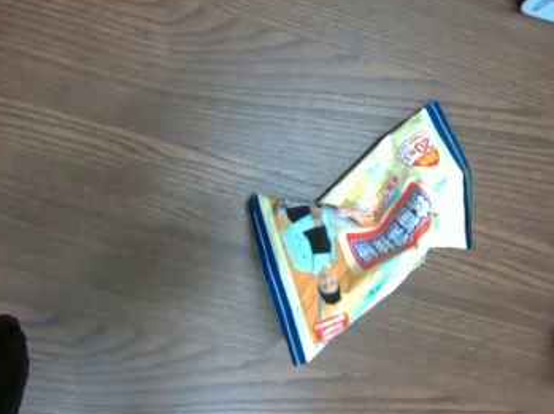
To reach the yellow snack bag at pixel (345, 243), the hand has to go right.
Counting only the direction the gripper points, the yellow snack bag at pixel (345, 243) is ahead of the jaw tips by 10.8 in.
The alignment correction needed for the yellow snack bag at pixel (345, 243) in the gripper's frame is 1.8 in to the right and 6.6 in down.
